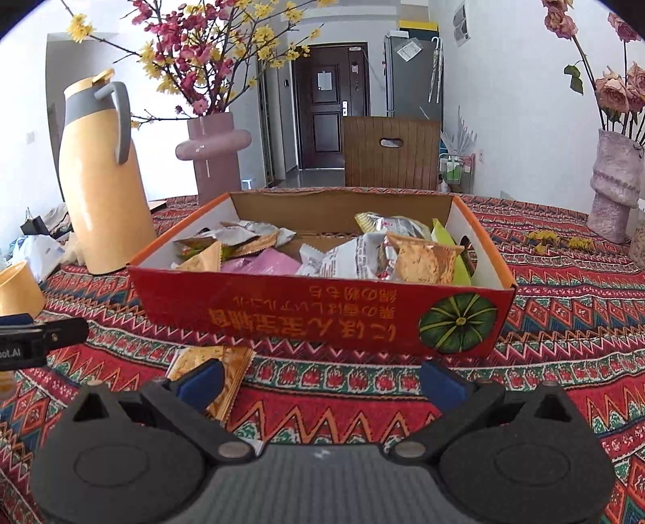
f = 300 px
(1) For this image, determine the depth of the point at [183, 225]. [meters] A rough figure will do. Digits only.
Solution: 0.31
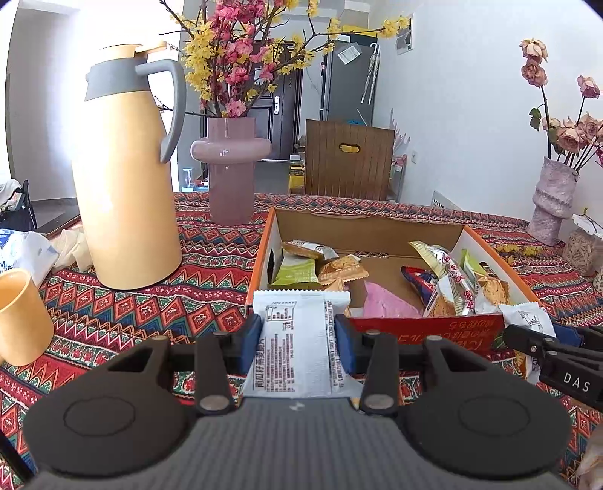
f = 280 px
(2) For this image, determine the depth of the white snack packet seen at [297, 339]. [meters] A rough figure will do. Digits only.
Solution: 0.12
